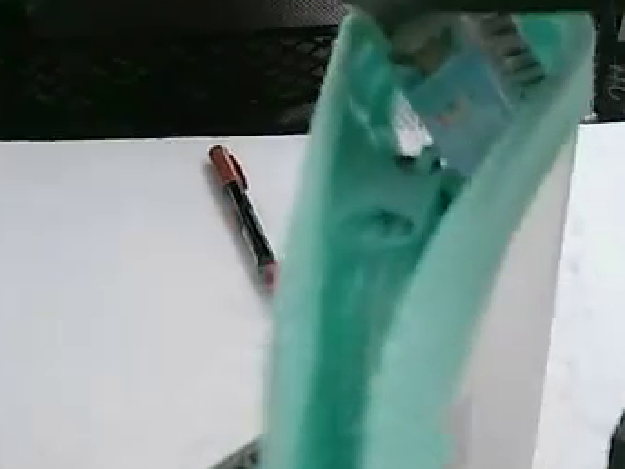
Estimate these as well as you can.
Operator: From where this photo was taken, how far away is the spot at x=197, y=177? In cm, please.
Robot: 49.0cm
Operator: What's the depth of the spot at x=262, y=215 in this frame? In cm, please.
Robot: 45.9cm
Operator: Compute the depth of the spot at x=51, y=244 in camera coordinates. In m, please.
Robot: 0.433m
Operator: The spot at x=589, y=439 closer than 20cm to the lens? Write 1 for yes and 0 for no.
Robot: 0
